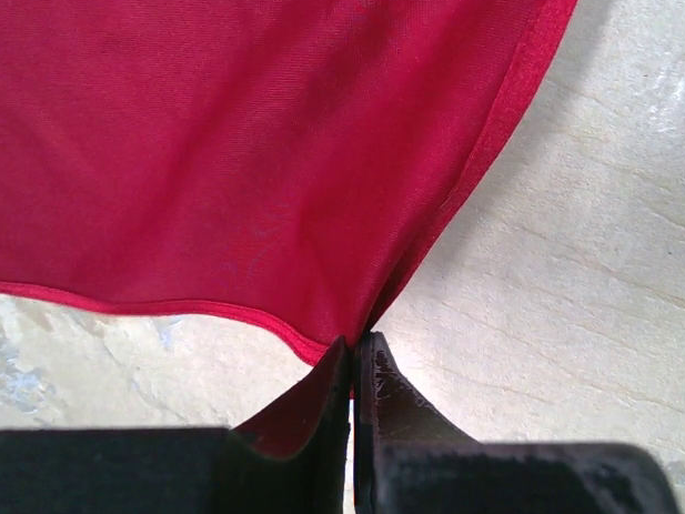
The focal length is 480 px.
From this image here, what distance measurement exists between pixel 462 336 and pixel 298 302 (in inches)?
2.54

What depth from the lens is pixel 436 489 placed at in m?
0.031

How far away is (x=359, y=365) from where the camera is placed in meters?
0.121

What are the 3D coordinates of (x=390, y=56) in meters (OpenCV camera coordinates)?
(0.014, -0.057, 0.135)

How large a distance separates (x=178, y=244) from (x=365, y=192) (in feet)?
0.268

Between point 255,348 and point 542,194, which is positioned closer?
point 542,194

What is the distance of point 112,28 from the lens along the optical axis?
15.4cm

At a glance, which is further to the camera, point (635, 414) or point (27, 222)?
point (27, 222)

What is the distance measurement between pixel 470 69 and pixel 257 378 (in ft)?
0.518

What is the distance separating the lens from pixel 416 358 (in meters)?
0.190

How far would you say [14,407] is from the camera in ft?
0.910

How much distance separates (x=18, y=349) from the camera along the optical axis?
0.250 metres

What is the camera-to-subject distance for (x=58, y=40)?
0.528ft

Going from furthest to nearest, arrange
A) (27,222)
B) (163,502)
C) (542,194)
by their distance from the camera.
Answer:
(27,222) → (542,194) → (163,502)

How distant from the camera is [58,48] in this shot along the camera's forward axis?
163 mm

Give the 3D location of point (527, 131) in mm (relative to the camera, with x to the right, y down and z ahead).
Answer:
(55, -37, 138)

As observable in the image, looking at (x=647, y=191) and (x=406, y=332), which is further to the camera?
(x=406, y=332)

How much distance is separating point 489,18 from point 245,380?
17.5cm

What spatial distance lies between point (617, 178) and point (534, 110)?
33 millimetres

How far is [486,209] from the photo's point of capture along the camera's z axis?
153 mm

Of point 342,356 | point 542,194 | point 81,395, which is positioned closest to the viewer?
point 342,356

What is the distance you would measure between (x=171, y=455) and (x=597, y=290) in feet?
0.519

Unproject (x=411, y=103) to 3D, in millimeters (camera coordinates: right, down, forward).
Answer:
(20, -44, 137)
